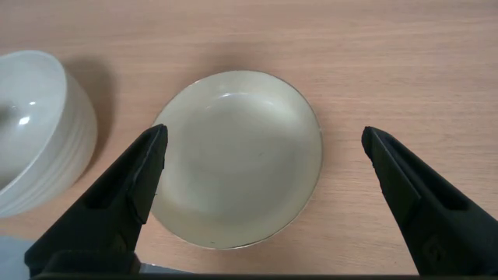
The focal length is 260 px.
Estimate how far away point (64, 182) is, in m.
0.219
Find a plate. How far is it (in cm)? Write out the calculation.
Pixel: (236, 155)
Edge pixels: (235, 247), (240, 70)
Apparent size = sqrt((240 - 235)^2 + (247 - 70)^2) = 177 px
Physical size: about 15.1 cm
Depth = focal length * physical size / apparent size = 260 * 15.1 / 177 = 22.2 cm
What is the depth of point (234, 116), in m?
0.238
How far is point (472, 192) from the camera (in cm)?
17.5
